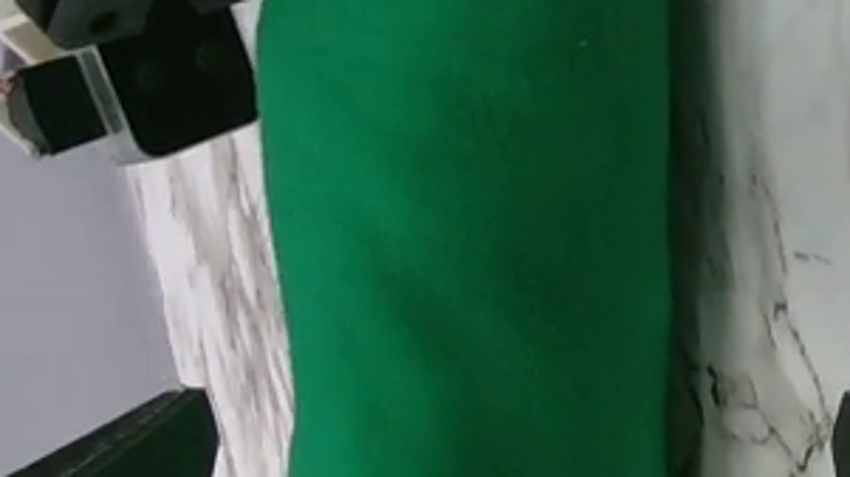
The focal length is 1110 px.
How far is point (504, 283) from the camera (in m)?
0.16
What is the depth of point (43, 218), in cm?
61.6
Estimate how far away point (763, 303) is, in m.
0.17
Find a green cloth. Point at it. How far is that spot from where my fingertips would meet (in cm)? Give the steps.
Where the fingertips would meet: at (524, 418), depth ≈ 14.9 cm
Green cloth: at (461, 46), depth ≈ 15.5 cm
Ahead = object depth − fingertip depth = 15.5 − 14.9 = 0.6 cm
Right of the fingertips ≈ -0.9 cm
Down from the fingertips ≈ -5.1 cm
Straight-line distance = √(ahead² + right² + down²) = √(0.6² + (-0.9)² + (-5.1)²) = 5.2 cm
